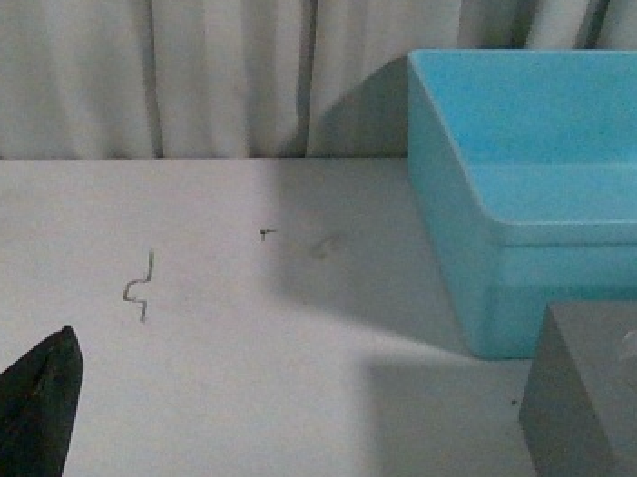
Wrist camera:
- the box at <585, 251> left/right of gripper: Right
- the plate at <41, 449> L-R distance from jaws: Not found
